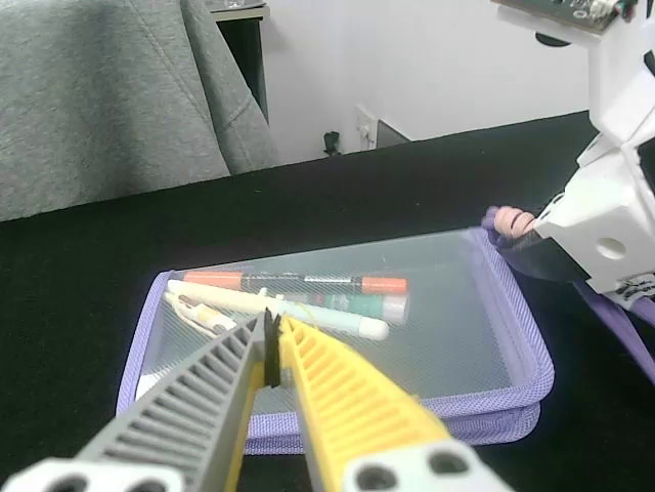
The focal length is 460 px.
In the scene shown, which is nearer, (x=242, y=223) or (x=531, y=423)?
(x=531, y=423)

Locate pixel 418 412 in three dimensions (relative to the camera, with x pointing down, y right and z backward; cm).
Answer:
(3.3, 1.9, -8.9)

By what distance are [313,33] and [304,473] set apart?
66.68 inches

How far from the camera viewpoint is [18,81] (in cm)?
39.7

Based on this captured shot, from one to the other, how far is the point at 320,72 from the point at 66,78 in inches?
57.37

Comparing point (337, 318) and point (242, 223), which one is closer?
point (337, 318)

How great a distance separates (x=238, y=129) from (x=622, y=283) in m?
0.41

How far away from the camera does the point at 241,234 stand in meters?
0.40

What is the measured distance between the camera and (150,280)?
349 mm

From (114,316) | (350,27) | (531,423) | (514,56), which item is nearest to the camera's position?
(531,423)

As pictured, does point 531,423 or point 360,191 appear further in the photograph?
point 360,191

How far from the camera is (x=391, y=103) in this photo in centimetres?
158.4

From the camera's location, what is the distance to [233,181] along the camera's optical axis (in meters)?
0.47

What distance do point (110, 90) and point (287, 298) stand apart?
27.9 cm

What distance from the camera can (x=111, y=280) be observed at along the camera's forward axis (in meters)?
0.35

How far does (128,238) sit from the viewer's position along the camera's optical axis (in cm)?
39.4

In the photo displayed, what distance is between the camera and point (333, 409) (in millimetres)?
94

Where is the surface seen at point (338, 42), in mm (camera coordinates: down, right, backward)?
(-735, 83, -1747)

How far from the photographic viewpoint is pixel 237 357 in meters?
0.12

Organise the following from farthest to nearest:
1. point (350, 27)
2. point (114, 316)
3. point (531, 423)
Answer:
point (350, 27), point (114, 316), point (531, 423)

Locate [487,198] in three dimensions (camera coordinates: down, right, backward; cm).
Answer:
(-3.7, 15.5, -42.1)

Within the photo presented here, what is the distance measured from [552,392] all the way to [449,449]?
21.2cm

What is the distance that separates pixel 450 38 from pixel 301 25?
2.107 ft
